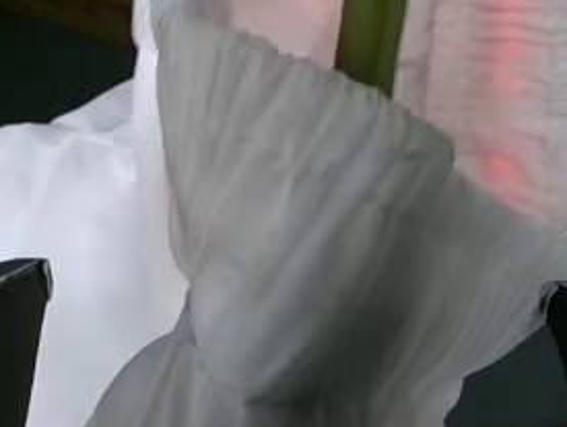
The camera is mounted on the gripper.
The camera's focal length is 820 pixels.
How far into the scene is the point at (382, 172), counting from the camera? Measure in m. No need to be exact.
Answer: 0.08 meters.
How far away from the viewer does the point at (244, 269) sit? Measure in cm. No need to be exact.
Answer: 8 centimeters.
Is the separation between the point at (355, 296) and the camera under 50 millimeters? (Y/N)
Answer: N.
